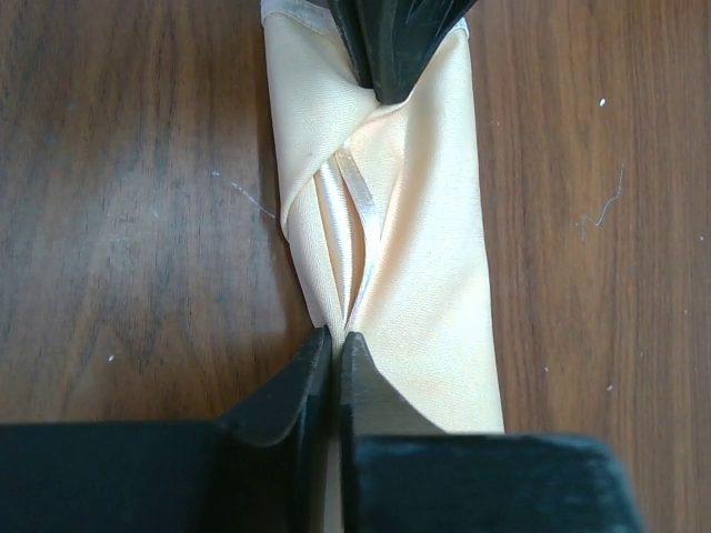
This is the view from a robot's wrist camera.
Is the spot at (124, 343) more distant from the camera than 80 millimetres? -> Yes
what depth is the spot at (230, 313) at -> 144 millimetres
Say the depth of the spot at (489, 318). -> 176 millimetres
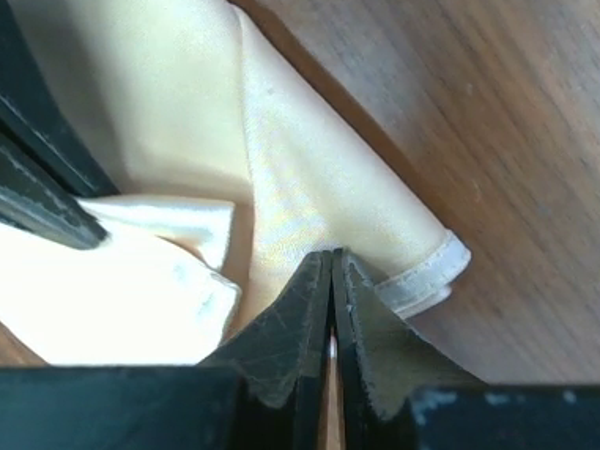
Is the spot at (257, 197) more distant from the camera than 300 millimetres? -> No
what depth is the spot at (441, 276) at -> 144 millimetres
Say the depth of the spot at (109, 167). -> 158 millimetres
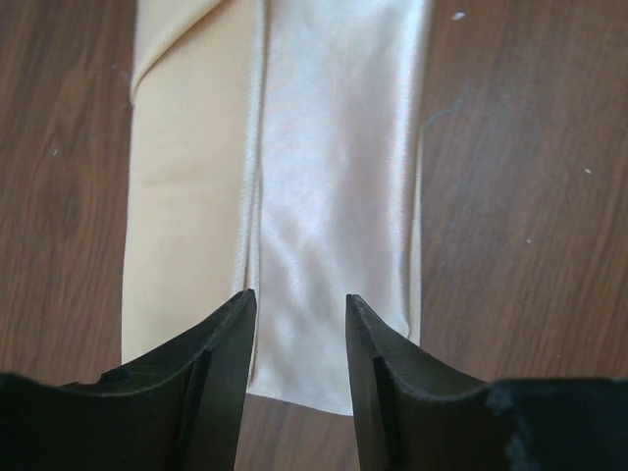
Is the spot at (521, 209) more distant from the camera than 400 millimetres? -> No
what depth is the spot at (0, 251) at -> 251 millimetres
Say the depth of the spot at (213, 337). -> 97 millimetres
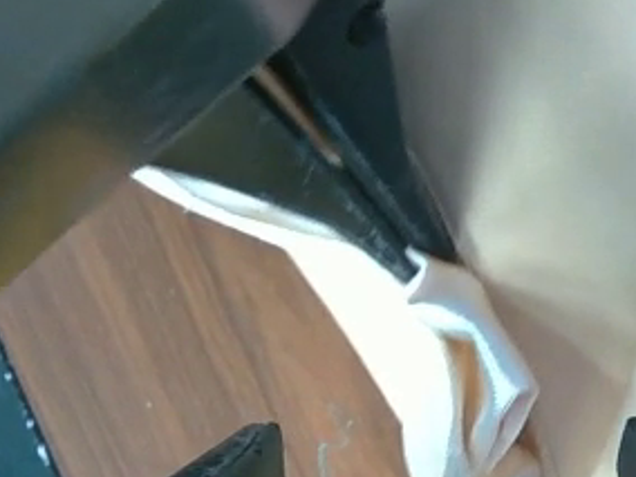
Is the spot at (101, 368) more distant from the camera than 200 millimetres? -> Yes
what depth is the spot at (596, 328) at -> 173 millimetres
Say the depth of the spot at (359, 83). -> 147 millimetres
